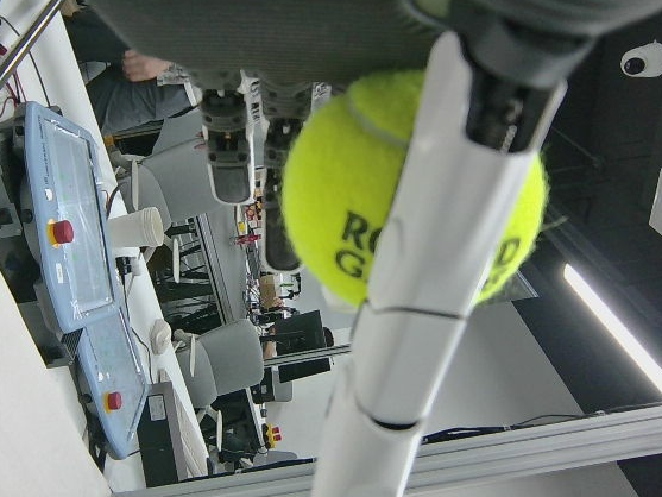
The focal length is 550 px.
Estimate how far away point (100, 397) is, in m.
0.899
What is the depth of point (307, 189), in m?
0.103
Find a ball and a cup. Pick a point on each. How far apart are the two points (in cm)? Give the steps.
Ball: pixel (342, 168), depth ≈ 9.7 cm
Cup: pixel (137, 228), depth ≈ 107.7 cm
Offset in the image plane ≈ 30.7 cm
Depth offset = 107.7 - 9.7 = 98.0 cm
Total distance = √(offset in the image plane² + depth offset²) = √(30.7² + 98.0²) = 102.7 cm
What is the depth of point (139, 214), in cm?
108.5
